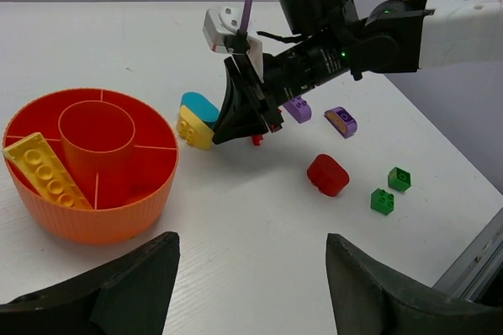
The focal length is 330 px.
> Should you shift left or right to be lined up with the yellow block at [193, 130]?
Left.
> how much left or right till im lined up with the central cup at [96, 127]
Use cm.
15.6 centimetres left.
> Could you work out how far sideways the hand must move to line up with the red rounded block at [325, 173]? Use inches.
3.9 inches right.
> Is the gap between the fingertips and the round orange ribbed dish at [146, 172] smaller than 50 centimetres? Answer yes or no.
Yes.
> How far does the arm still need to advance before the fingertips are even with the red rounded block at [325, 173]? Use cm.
26.6 centimetres.
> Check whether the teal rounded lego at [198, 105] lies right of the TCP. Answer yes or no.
No.
